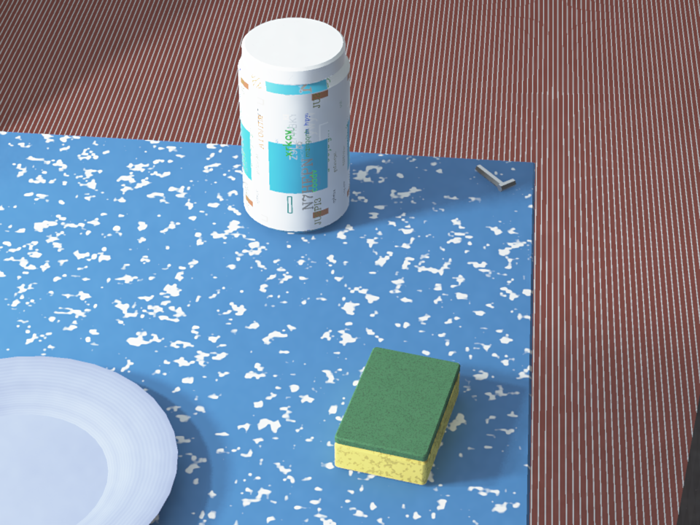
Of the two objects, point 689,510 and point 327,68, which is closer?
point 327,68

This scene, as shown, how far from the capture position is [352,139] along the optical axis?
291.8cm

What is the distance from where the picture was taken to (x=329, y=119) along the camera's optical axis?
4.077 ft

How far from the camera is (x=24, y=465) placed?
1.092m

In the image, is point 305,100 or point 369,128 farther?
point 369,128

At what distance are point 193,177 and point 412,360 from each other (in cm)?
31.2

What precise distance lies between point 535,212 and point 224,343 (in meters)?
1.607

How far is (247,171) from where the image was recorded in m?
1.286

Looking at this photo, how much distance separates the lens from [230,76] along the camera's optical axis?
3085 mm

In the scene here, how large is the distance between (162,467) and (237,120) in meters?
1.930

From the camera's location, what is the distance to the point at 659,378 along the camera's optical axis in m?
2.424

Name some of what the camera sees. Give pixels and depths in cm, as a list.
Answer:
- sponge (397,415): 109.6 cm

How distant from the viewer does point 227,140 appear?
2914 millimetres

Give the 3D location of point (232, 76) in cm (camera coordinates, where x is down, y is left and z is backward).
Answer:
(-34.4, 21.8, -308.3)

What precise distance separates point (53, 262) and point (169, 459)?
0.255 meters

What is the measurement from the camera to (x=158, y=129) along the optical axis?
2.941m

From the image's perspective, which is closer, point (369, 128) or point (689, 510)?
point (689, 510)

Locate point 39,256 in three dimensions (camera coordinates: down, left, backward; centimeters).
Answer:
(-0.5, 23.9, -127.8)
